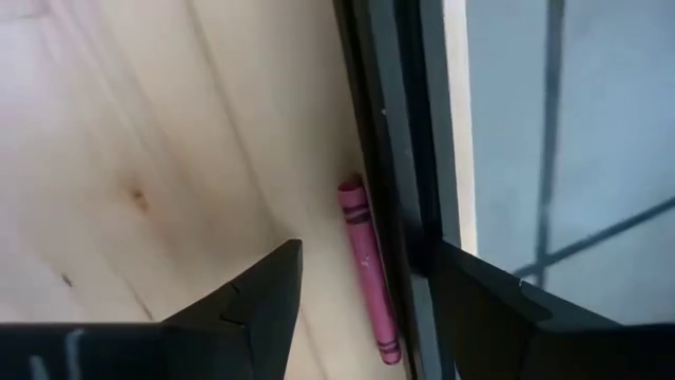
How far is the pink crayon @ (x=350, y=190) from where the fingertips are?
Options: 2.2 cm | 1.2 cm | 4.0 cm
2.2 cm
